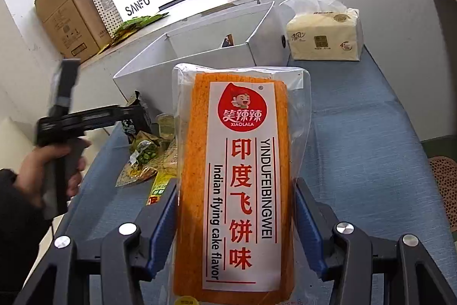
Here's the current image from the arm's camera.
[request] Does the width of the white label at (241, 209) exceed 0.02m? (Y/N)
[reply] Y
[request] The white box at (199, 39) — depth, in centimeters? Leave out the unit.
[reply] 51.7
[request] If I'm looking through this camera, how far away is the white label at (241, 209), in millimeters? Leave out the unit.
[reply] 103
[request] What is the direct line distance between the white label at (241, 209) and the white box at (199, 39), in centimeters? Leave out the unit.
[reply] 48.3
